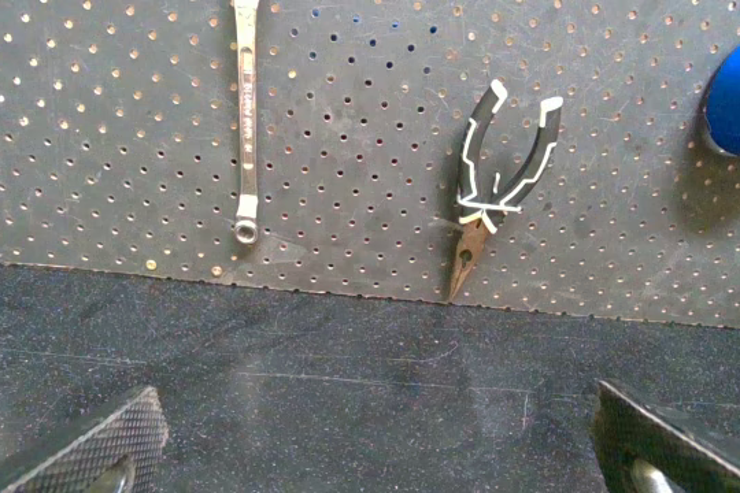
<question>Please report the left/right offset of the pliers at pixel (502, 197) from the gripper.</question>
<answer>right: 7.9 centimetres</answer>
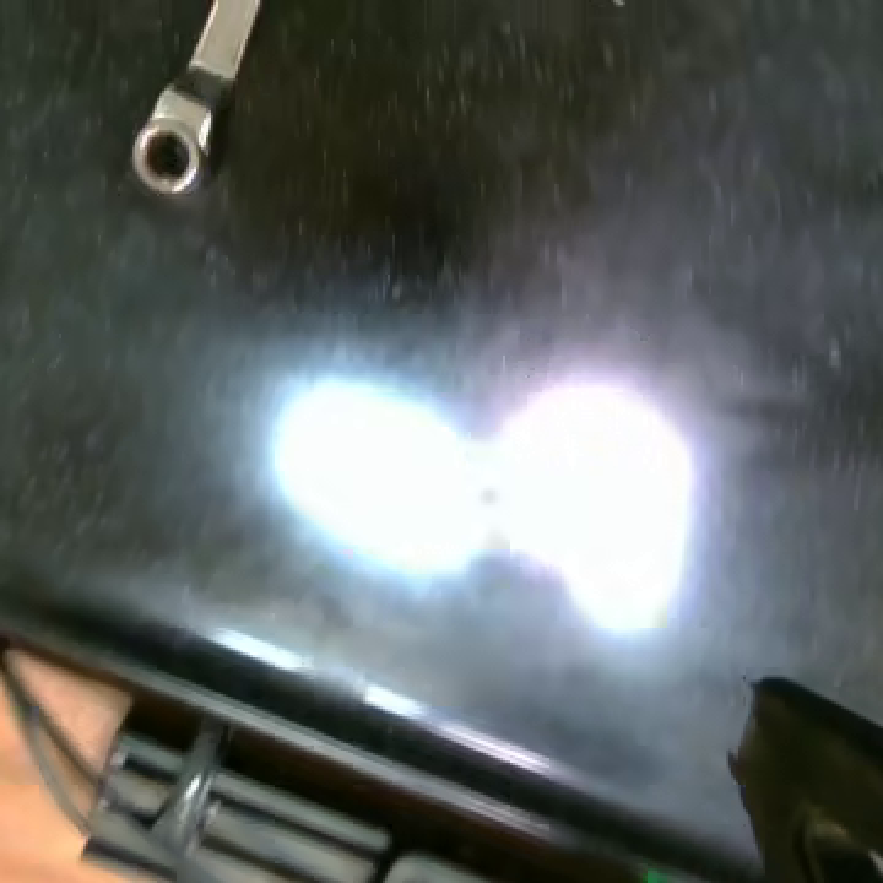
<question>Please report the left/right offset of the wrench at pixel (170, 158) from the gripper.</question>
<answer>left: 5.6 centimetres</answer>
